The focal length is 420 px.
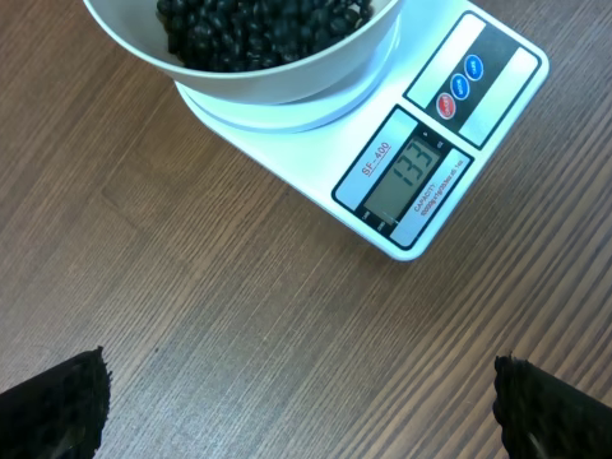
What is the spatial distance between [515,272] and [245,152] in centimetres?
17.5

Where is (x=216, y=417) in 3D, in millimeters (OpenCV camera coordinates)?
(-54, 114, 249)

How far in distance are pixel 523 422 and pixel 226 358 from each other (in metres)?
0.196

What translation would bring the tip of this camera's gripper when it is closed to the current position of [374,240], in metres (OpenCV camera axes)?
(0.039, -0.028, 0.140)

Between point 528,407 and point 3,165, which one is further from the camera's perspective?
point 3,165

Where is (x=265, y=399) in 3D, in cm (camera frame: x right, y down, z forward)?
(-2.4, 10.2, 24.8)

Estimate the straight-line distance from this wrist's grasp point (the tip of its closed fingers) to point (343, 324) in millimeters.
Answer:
157

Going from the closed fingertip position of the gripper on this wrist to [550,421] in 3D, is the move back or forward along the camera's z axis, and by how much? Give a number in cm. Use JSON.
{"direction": "back", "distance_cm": 1.7}

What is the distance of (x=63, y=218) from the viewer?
0.283 metres

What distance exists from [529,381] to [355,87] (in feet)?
0.607

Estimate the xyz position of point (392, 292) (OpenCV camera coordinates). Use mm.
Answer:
(52, 38, 248)

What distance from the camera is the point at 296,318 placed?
9.95 inches

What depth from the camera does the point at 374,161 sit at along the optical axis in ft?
0.783

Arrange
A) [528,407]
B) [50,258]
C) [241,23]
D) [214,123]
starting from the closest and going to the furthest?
[528,407], [241,23], [214,123], [50,258]

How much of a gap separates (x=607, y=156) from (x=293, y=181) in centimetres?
18.9

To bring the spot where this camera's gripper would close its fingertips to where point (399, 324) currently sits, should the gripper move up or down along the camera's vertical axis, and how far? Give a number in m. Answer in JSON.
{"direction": "down", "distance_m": 0.022}

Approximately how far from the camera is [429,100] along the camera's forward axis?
24.1 cm

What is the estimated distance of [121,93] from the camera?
291mm

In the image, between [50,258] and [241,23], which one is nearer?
[241,23]

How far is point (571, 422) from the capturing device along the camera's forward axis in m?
0.072

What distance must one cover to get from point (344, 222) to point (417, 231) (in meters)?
0.041

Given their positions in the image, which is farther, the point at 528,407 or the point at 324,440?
the point at 324,440

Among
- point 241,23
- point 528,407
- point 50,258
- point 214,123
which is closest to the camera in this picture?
point 528,407

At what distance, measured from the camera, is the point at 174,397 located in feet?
0.835

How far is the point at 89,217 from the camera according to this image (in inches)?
11.03

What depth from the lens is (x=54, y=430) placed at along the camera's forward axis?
0.077 metres

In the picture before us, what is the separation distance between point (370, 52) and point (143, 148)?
0.169 metres
